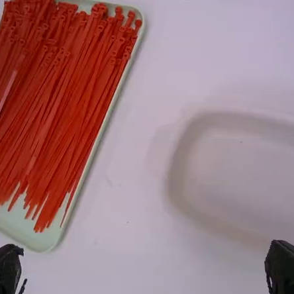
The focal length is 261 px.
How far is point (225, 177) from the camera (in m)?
0.31
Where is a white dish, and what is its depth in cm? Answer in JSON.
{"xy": [261, 175], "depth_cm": 29.8}
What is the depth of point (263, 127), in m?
0.30
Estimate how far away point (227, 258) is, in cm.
29.5
